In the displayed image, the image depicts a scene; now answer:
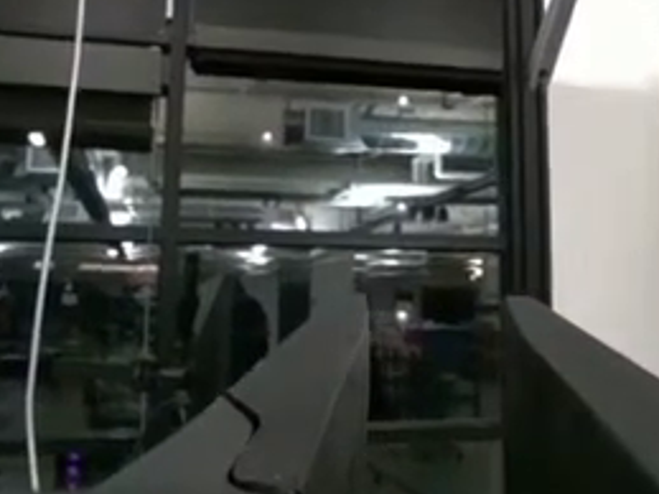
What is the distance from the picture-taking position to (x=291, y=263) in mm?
3720

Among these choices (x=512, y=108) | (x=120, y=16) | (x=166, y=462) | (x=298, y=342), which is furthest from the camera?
(x=120, y=16)

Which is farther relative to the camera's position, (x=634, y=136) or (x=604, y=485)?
(x=634, y=136)

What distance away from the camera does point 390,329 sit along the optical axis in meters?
3.80

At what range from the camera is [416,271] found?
12.597ft

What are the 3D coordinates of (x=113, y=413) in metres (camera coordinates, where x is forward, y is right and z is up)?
(3.506, -0.896, -0.685)

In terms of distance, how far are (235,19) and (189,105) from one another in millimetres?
443

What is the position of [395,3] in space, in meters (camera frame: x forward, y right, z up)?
(3.559, 0.292, 1.073)

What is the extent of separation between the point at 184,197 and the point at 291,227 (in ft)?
1.61

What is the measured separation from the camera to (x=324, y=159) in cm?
377.7

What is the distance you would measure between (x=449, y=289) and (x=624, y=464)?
12.613 ft

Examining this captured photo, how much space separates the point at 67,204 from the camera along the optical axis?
11.576 feet

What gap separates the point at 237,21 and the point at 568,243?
1684 millimetres

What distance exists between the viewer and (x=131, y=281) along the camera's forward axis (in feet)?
11.66

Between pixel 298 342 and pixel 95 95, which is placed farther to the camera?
pixel 95 95

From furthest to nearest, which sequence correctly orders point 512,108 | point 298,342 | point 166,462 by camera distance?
1. point 512,108
2. point 298,342
3. point 166,462

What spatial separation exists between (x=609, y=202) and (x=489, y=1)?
1043 millimetres

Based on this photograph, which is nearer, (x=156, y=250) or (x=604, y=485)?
(x=604, y=485)

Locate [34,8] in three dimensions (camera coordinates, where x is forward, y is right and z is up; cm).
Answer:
(321.1, -116.2, 94.0)

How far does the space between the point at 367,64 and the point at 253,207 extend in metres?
0.81

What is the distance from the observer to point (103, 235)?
3.55 m

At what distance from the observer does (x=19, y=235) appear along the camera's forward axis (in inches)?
135.73

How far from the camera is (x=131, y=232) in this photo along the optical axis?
11.710 feet
